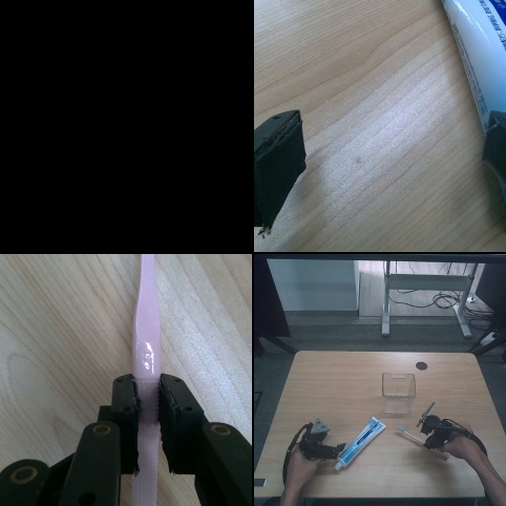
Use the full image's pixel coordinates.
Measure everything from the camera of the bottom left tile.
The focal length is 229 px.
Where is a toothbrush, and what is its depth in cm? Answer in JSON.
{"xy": [146, 337], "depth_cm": 9.5}
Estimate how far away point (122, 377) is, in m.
0.102
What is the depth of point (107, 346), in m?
0.123
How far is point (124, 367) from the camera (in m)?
0.123
